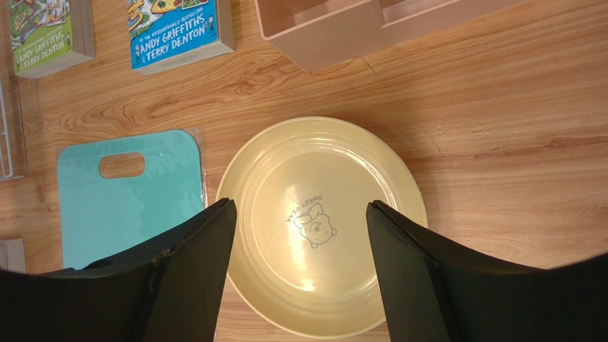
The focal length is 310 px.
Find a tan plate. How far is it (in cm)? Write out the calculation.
Pixel: (315, 166)
Opposite edges: (271, 322), (357, 126)
Size in pixels = √((357 − 271)² + (322 − 126)²) = 214 px
Actual size ≈ 19.5 cm
Distance from the camera = focal length × actual size ÷ size in pixels = 310 × 19.5 ÷ 214 = 28.2 cm
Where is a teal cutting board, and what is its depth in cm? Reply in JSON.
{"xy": [119, 210], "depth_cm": 39.6}
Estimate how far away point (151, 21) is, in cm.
34.4
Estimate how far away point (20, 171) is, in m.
0.470
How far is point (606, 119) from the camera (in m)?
0.222
